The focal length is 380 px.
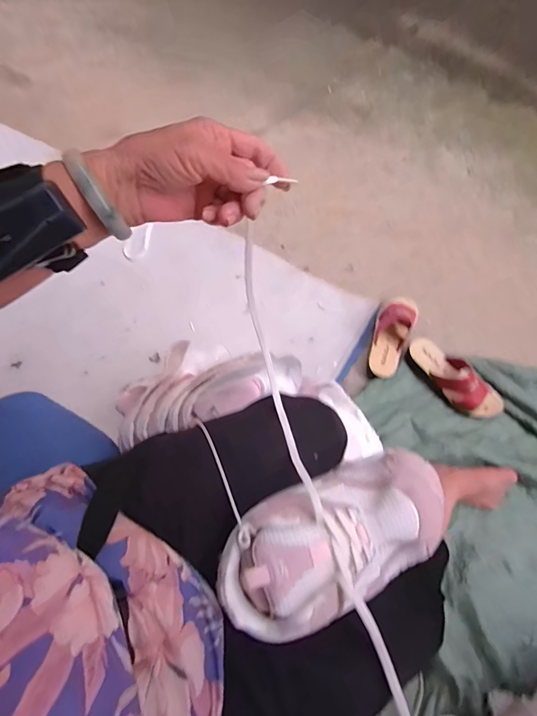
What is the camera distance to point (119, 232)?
0.280 meters

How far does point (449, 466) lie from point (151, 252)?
0.876m

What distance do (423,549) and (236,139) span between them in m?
0.423

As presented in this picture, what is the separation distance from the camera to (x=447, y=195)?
3.576ft

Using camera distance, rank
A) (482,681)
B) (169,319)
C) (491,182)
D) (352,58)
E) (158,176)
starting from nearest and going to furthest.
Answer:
(158,176), (482,681), (169,319), (491,182), (352,58)

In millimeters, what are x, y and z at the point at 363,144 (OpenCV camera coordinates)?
(294, -664, 1171)

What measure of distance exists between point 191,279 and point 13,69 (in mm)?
1071

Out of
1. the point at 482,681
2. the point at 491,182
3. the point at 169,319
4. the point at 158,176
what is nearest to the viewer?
the point at 158,176

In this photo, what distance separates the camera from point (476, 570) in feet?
2.442

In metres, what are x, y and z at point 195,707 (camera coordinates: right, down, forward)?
(-0.055, 0.267, 0.288)

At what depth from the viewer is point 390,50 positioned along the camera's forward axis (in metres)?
1.444

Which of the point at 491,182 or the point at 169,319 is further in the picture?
the point at 491,182

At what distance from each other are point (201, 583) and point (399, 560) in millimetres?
208

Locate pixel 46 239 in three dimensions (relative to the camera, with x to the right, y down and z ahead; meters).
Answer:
(-0.134, -0.072, 0.228)

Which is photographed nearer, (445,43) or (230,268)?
(230,268)

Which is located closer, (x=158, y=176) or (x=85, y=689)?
(x=85, y=689)

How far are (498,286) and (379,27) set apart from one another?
48.00 inches

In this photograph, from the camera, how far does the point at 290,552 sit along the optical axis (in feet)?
1.181

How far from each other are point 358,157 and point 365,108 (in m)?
0.236

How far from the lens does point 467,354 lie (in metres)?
0.949

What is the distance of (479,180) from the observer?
1112 millimetres

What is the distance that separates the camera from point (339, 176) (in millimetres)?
1101

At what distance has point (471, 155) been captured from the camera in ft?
3.818
